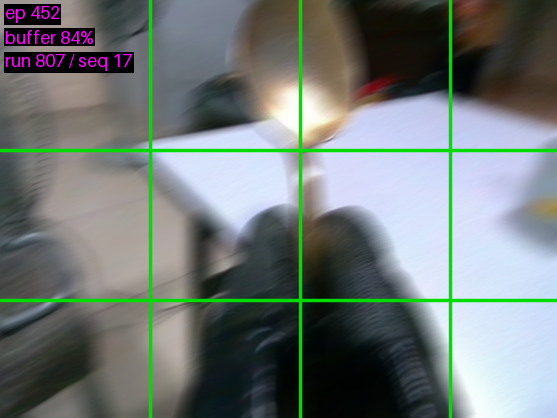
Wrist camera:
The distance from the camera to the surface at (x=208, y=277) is 54 cm.
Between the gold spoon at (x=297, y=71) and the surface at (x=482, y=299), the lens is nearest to the gold spoon at (x=297, y=71).
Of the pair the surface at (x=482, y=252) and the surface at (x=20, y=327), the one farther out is the surface at (x=20, y=327).
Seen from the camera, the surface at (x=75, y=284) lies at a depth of 61 cm.
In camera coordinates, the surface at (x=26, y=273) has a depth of 62 cm.
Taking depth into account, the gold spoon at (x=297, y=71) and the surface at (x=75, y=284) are 61 cm apart.
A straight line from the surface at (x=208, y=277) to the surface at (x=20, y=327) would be 27 cm long.
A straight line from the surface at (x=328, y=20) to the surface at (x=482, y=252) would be 30 cm long.
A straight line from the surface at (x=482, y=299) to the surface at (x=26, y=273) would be 65 cm long.
